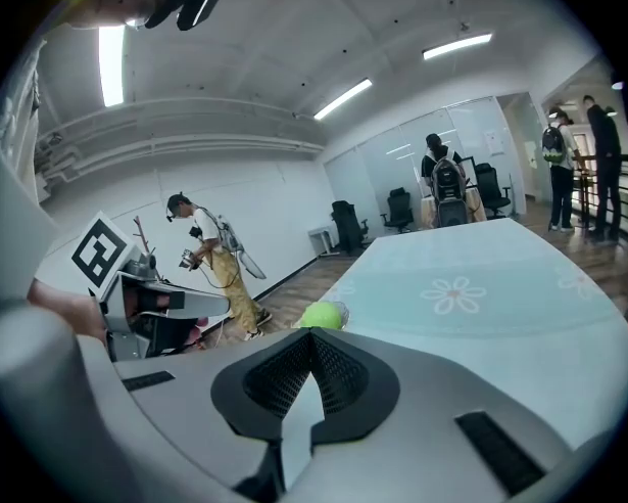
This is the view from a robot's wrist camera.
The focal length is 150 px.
Looking through the camera, the spot at pixel 454,275 is about 0.34 meters away.
From the viewpoint of this photo, the spot at pixel 254,132 is 2.57 meters away.
Of the spot at pixel 405,217 and the spot at pixel 223,129, the camera is farther from the spot at pixel 405,217.
The distance between the lens and the spot at pixel 327,310 is 0.36 meters.
